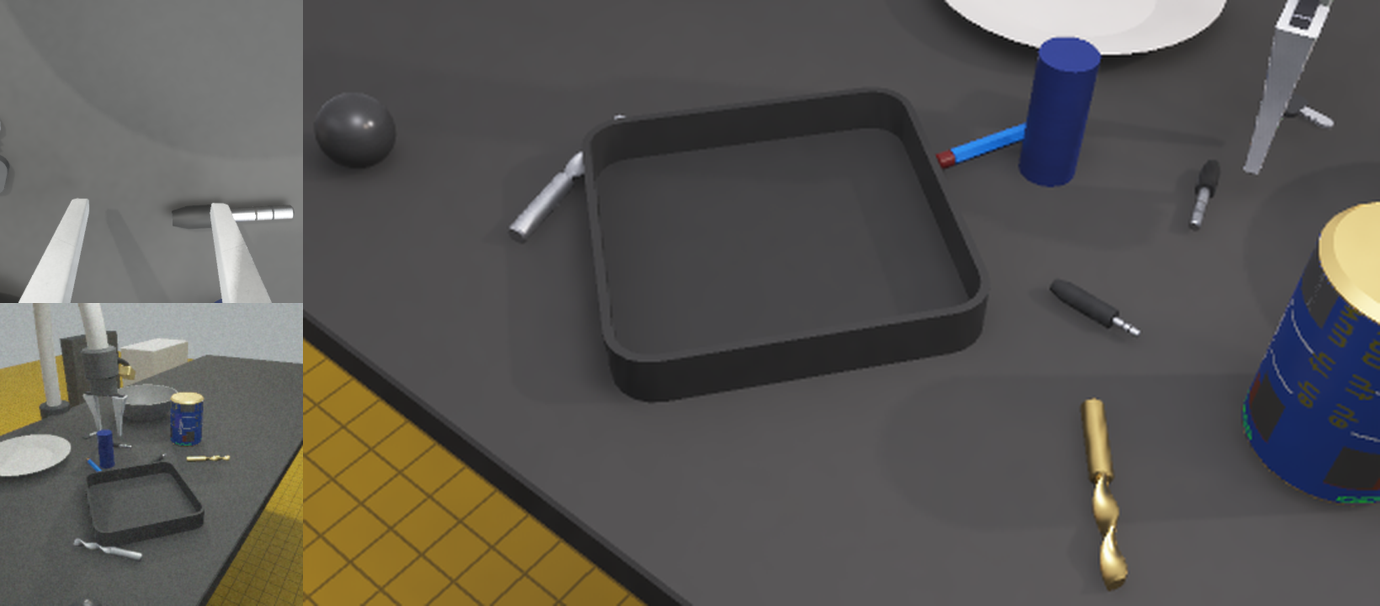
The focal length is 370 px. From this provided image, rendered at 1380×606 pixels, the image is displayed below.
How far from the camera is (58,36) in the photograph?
129 millimetres

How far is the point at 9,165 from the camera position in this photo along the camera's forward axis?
159 millimetres

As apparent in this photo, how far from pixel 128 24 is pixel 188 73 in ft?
0.09

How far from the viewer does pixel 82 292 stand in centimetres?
20.9

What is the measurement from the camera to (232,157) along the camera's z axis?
15.9 centimetres

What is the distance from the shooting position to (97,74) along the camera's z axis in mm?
137

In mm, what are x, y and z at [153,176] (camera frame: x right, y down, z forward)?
(1, 11, 164)

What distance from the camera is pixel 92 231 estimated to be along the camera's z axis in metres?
0.18

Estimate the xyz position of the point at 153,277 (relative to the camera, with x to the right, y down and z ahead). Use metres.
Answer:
(0.001, 0.069, 0.203)

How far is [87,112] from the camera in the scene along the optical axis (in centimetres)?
14.5

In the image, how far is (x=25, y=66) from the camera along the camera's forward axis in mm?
134

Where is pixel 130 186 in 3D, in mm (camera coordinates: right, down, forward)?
(-9, 16, 167)

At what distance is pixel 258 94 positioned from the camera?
143mm
